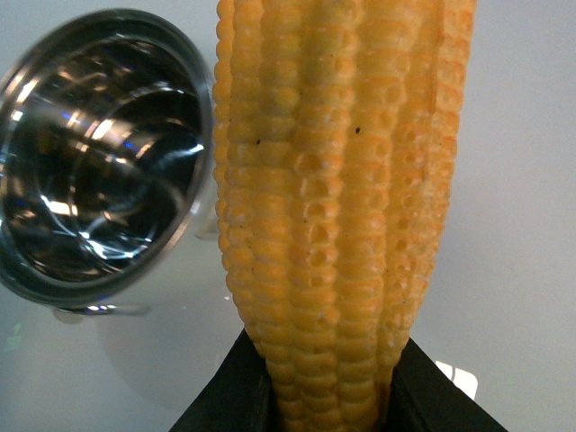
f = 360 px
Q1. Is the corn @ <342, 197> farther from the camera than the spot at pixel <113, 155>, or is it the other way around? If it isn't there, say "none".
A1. The spot at pixel <113, 155>.

